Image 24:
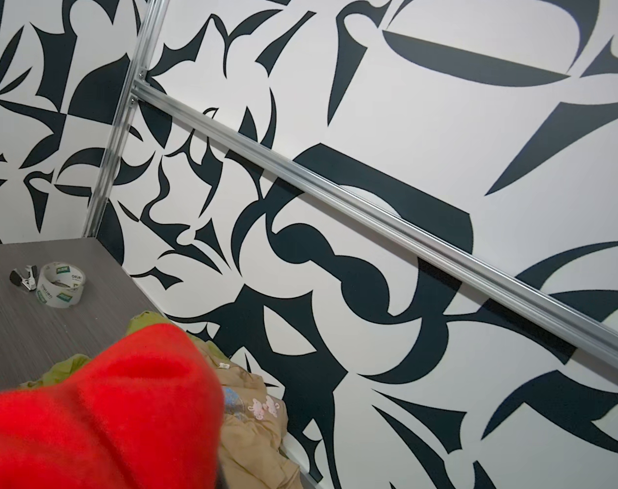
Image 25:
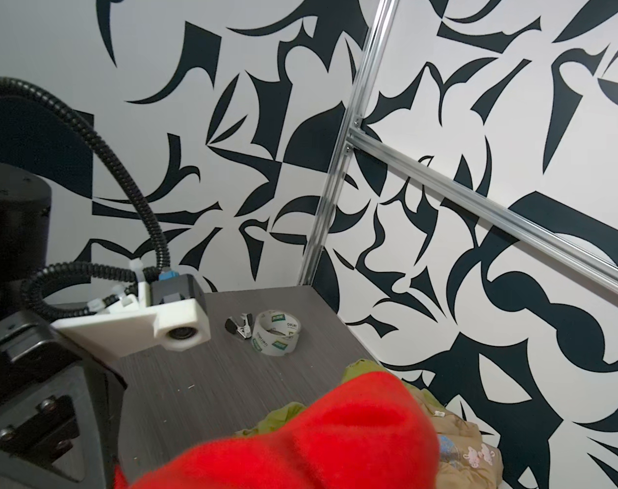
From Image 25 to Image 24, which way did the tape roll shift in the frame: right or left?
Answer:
Left
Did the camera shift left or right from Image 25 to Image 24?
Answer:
Right
